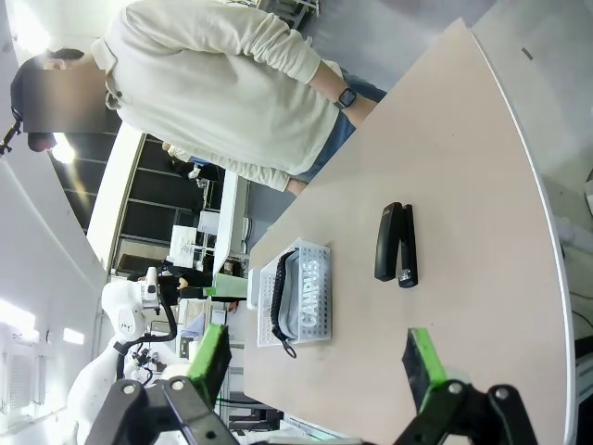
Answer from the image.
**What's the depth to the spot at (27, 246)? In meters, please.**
~2.39 m

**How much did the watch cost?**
Can't tell from the photo.

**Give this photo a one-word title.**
Workspace

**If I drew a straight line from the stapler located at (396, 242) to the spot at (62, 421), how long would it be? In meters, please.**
~4.49 m

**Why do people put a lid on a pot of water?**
A lid traps heat, so the water boils faster.

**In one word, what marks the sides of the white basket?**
Holes

